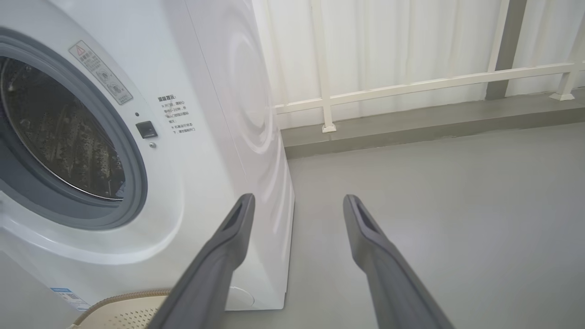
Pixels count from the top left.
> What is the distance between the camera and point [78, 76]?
~27.1 cm
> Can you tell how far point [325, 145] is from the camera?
~113.3 cm
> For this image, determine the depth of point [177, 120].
~27.4 cm
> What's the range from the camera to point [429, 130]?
~104.0 cm
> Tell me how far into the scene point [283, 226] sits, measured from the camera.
~60.8 cm
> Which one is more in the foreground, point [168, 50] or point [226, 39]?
point [168, 50]
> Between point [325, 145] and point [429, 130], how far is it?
~48.7 cm
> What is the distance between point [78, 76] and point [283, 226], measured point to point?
~48.6 cm
